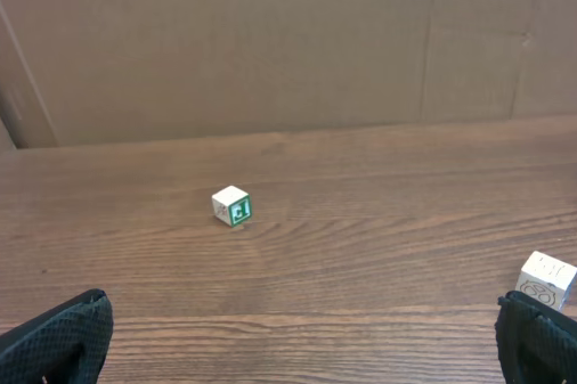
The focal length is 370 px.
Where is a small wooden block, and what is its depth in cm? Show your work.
Location: (230, 201)
Edges: (216, 214), (249, 197)
Size in pixels = sqrt((249 - 216)**2 + (214 - 197)**2) = 37 px
Real size ~ 4.0 cm
Depth = focal length * real size / size in pixels = 370 * 4.0 / 37 = 40.0 cm
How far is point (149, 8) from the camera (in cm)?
54.7
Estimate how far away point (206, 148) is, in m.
0.58
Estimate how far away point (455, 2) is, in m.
0.52
